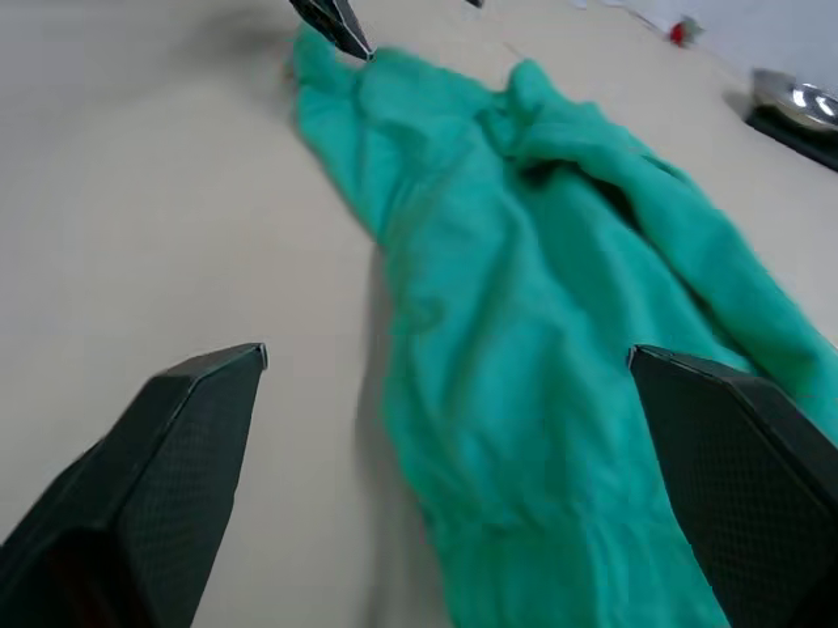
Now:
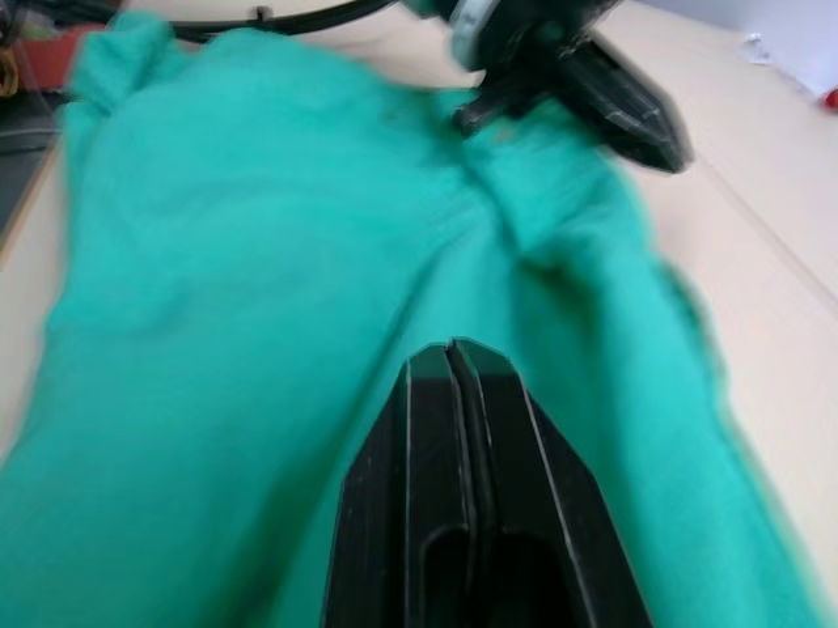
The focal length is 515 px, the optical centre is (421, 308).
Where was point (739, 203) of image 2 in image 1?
hidden
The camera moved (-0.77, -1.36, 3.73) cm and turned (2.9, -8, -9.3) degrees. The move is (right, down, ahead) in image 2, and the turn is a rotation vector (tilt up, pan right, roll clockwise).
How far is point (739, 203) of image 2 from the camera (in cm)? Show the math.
Same point in image 1: hidden, so can't triangulate
Depth ~ 32.7 cm
